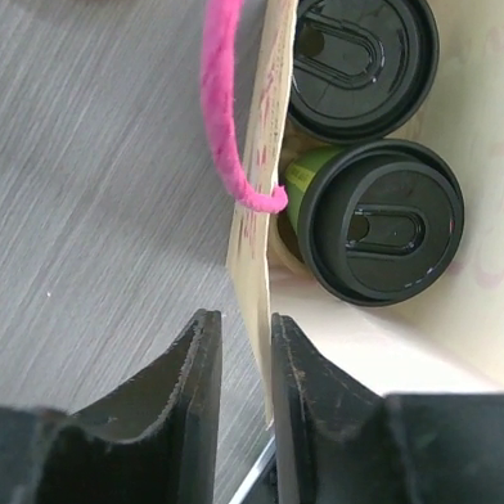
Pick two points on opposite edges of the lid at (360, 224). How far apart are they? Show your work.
True size ≈ 8.0 cm
Edge pixels: (304, 231), (461, 214)
Size in the image = √((461 - 304)² + (231 - 214)²) = 158 px
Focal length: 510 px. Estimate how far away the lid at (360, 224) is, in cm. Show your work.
Depth = focal length × true size / size in the image = 510 × 8.0 / 158 = 25.8 cm
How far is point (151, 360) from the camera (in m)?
0.405
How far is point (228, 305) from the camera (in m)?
0.405
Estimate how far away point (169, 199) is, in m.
0.387
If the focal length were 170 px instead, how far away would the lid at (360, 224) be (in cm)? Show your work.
Depth = focal length × true size / size in the image = 170 × 8.0 / 158 = 8.6 cm
